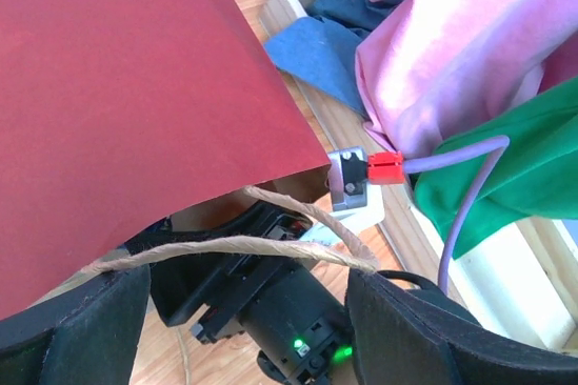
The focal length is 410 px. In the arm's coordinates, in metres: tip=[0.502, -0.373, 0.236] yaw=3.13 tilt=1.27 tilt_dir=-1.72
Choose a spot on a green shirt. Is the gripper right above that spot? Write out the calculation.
Green shirt: pixel (533, 181)
Where the gripper would land: (170, 310)
Error right in the image: about 0.366 m
Error up in the image: about 0.160 m
Image right, in the arm's axes = (cos(yaw), sin(yaw)) = (cos(3.13), sin(3.13)) = (-1.000, 0.012)
Image up, in the arm's axes = (-sin(yaw), cos(yaw)) = (-0.012, -1.000)
Move = error right * image right + error up * image up = 0.366 * (-1.000, 0.012) + 0.160 * (-0.012, -1.000) = (-0.368, -0.156) m
Goal = tip + move = (0.502, -0.373) + (-0.368, -0.156) = (0.134, -0.529) m
Length of the move = sqrt((-0.368)^2 + (-0.156)^2) = 0.400 m
Lined up (within 0.02 m)? 0.400 >= 0.02, so no
